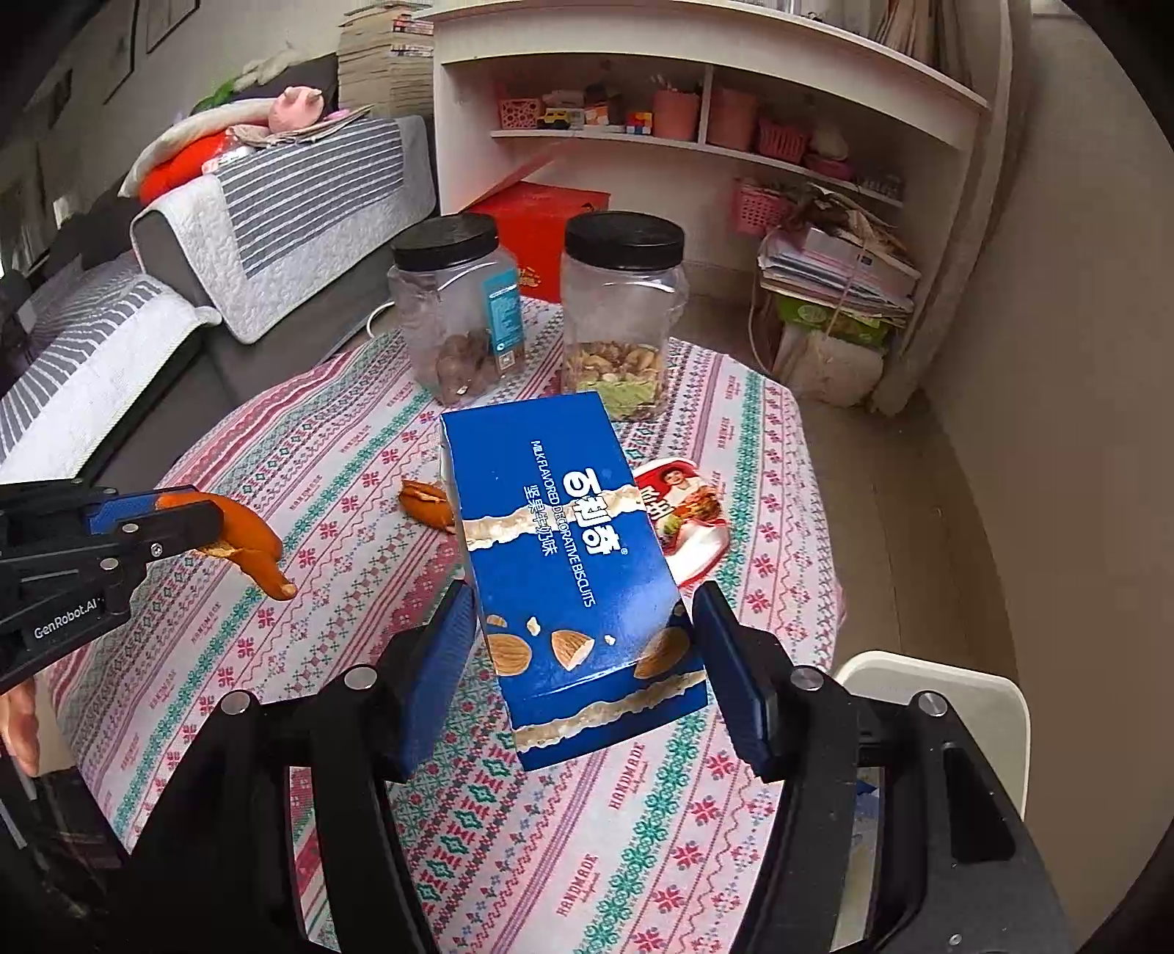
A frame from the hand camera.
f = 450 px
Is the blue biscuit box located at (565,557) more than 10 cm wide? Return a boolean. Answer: false
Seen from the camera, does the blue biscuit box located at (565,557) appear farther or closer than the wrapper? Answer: closer
